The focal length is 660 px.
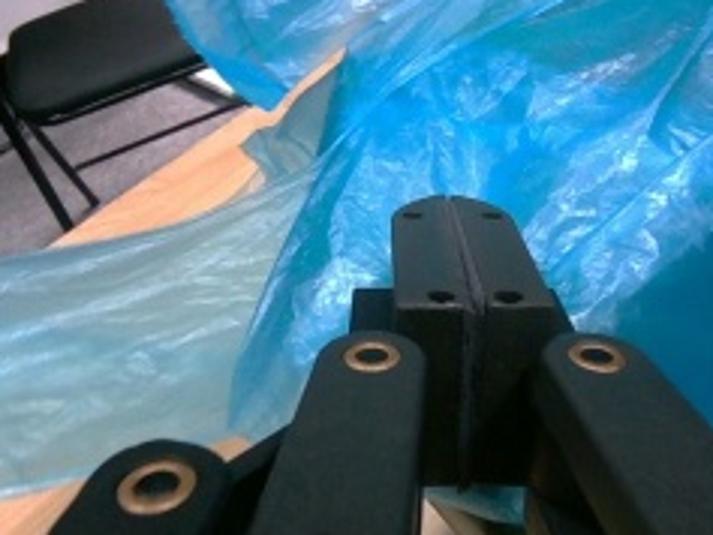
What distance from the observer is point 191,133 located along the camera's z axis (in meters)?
1.681

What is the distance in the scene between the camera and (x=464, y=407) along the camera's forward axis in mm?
84

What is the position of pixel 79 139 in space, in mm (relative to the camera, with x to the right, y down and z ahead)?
(-723, -337, 1724)

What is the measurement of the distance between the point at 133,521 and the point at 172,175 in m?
0.475

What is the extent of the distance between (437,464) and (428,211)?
0.043 m

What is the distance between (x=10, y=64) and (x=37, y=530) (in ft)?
3.397

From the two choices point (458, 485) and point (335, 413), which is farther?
point (458, 485)

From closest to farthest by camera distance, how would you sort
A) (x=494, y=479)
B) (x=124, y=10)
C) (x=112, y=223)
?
(x=494, y=479)
(x=112, y=223)
(x=124, y=10)

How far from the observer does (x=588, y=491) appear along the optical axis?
6.2 cm

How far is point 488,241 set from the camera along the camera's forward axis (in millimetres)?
96

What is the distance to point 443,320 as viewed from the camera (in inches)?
3.14

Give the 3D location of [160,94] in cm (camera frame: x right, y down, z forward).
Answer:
(-54.4, -48.5, 182.4)

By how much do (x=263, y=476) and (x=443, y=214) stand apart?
0.185ft

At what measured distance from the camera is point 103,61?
42.10 inches

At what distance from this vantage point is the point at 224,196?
47.4 cm

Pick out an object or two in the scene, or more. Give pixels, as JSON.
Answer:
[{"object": "film", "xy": [461, 139]}]

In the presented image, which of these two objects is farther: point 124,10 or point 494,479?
point 124,10

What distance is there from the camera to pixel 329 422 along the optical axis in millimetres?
63
